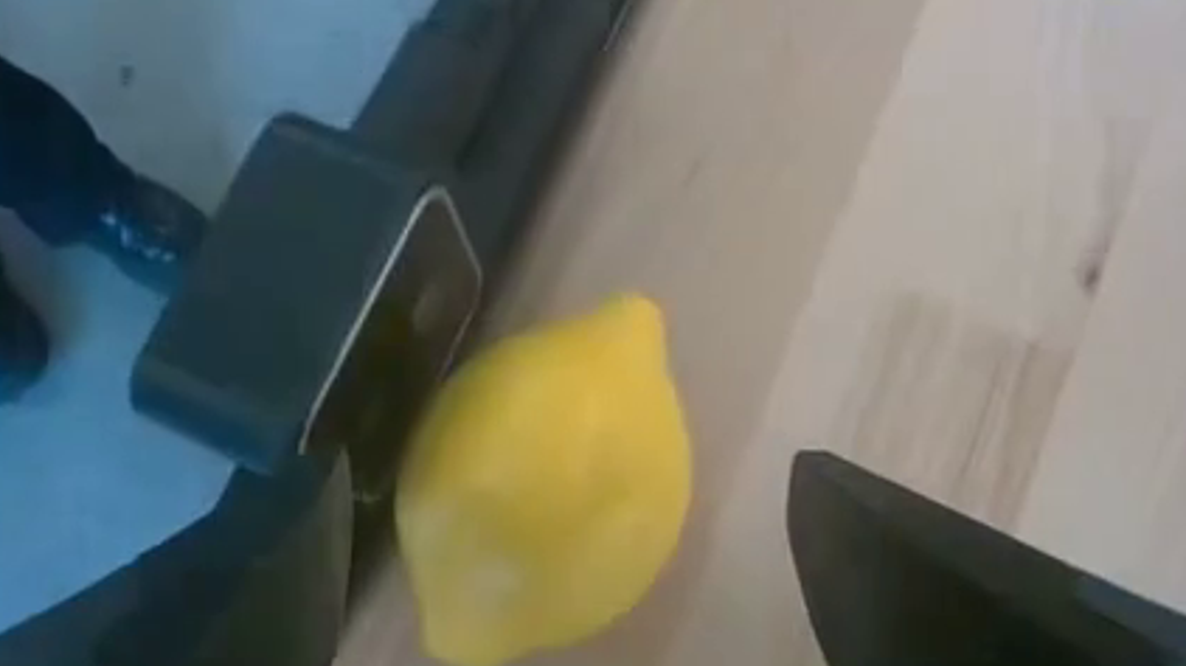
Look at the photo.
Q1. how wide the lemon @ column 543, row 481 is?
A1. 4.6 cm.

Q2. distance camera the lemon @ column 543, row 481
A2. 13.0 cm.

